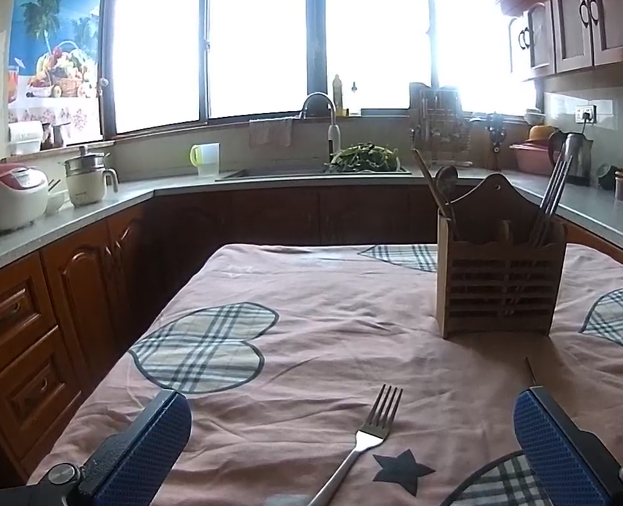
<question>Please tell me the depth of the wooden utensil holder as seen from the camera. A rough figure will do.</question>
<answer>~0.40 metres.</answer>
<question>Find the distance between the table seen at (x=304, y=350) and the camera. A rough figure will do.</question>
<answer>~0.42 metres.</answer>
